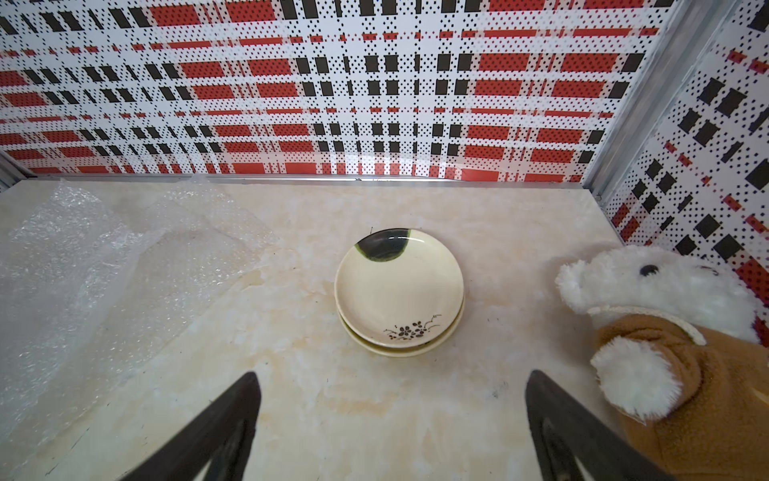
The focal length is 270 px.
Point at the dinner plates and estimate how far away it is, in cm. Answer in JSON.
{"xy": [398, 290], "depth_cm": 33.9}
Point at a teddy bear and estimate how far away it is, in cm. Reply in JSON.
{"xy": [665, 299], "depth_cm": 22.4}
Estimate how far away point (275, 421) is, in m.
0.260
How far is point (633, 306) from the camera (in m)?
0.239
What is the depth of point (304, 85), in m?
0.450
